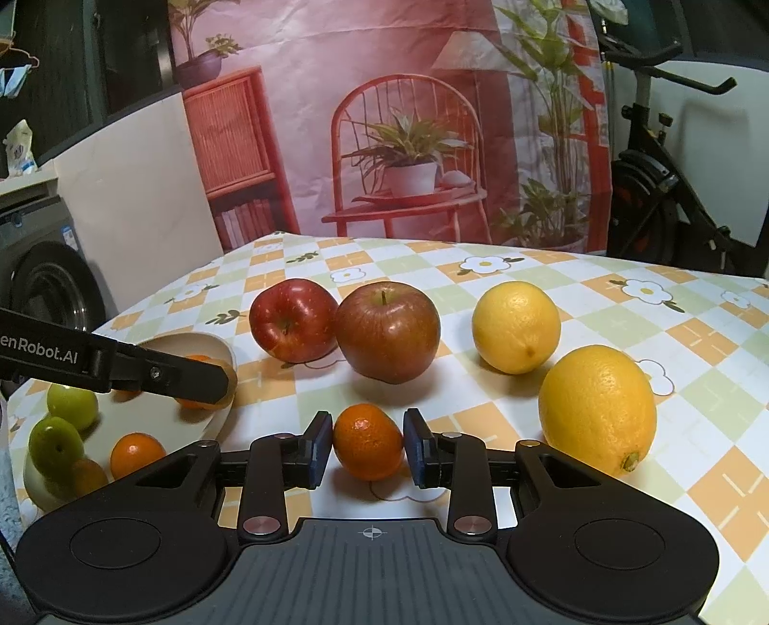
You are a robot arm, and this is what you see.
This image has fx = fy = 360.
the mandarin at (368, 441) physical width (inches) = 1.1
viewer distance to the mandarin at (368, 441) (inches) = 5.5
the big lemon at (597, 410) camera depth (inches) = 4.7
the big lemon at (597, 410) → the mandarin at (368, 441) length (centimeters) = 9.3
